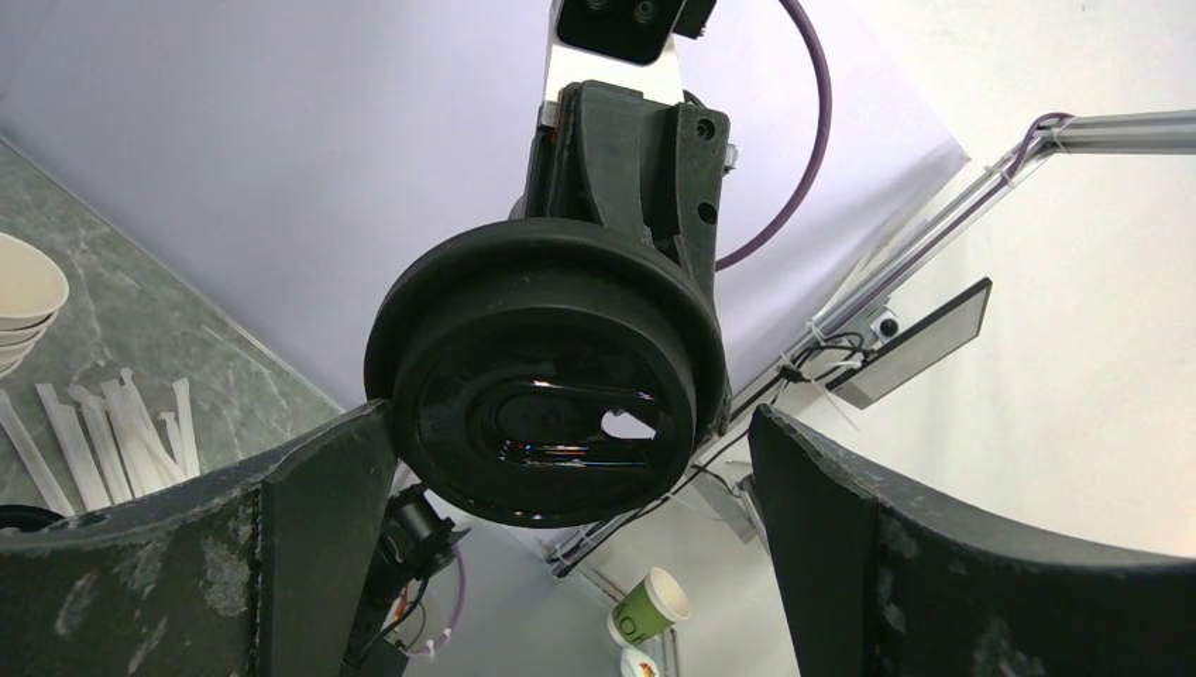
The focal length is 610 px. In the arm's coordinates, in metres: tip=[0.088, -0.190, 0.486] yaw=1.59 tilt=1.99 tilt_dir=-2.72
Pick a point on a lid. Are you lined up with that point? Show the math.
Lid: at (547, 382)
Spot straight below the gripper: (571, 413)
Gap right in the image ~ -0.012 m
Gap up in the image ~ -0.016 m (measured in the arm's xy plane; from this camera angle, the point appears above the landing spot)
Image right, in the arm's axes = (cos(yaw), sin(yaw)) = (cos(1.59), sin(1.59)) = (-0.019, 1.000)
Image up, in the arm's axes = (-sin(yaw), cos(yaw)) = (-1.000, -0.019)
Move = gap right * image right + gap up * image up = -0.012 * (-0.019, 1.000) + (-0.016) * (-1.000, -0.019) = (0.016, -0.012) m
Goal = tip + move = (0.088, -0.190) + (0.016, -0.012) = (0.104, -0.202) m
Distance to move = sqrt(0.016**2 + (-0.012)**2) = 0.02000 m
Lined up (within 0.02 m)? 0.02000 >= 0.02, so no
